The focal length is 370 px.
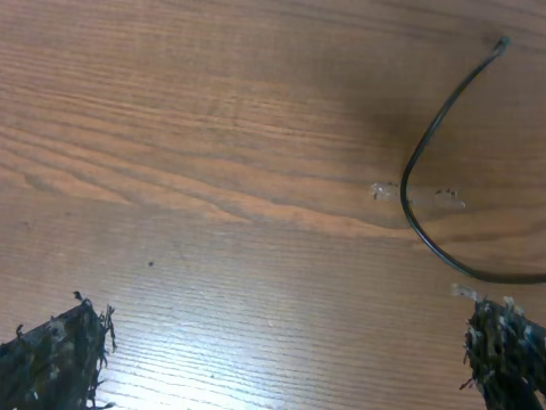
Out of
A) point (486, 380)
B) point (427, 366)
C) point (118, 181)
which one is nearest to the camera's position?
point (486, 380)

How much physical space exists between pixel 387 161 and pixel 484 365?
25.2cm

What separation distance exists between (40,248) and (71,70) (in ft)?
0.548

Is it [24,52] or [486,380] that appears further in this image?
[24,52]

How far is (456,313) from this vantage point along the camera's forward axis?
0.305 meters

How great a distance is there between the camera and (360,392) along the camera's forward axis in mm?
301

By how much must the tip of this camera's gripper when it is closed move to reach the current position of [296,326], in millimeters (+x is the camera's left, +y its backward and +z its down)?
(-19, -214, 67)

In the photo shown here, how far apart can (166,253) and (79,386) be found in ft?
0.783

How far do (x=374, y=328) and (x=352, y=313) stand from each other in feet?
0.073

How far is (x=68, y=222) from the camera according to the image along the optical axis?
0.327m

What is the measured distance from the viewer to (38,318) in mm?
318

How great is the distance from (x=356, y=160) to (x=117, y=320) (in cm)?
24.8

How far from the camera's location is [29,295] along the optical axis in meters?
0.321

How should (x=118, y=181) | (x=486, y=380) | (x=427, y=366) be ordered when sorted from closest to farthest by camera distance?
(x=486, y=380)
(x=427, y=366)
(x=118, y=181)

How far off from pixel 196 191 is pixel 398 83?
0.676 ft

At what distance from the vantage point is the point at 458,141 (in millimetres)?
322

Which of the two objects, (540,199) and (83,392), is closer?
(83,392)

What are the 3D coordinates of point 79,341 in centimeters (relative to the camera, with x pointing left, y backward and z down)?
(4.5, -8.6, 3.2)

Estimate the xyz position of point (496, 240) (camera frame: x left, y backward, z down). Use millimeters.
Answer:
(-190, -311, 30)

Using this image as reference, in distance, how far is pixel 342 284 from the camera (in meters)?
0.312

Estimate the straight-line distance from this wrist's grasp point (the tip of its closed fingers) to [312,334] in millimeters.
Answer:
227

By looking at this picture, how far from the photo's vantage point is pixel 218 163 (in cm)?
32.8

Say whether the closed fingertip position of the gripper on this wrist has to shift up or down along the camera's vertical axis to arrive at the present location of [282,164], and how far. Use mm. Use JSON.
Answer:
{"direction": "up", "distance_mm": 70}

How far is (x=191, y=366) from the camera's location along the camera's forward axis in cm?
30.8

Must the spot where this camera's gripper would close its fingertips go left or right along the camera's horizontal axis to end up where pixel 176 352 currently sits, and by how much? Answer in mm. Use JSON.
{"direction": "left", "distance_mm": 81}

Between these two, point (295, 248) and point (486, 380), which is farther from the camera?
point (295, 248)

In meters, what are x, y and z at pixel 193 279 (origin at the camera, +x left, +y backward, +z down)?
(0.067, -0.317, 0.064)
